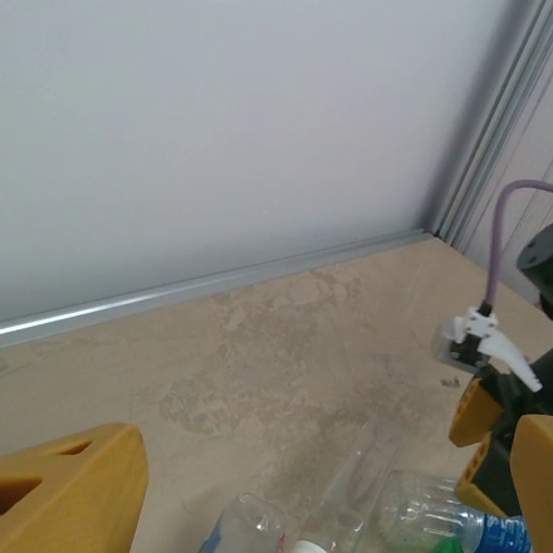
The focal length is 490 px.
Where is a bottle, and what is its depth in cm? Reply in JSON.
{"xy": [332, 531], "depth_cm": 42.9}
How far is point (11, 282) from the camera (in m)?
0.575
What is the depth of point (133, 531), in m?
0.091
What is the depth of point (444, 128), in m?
0.958
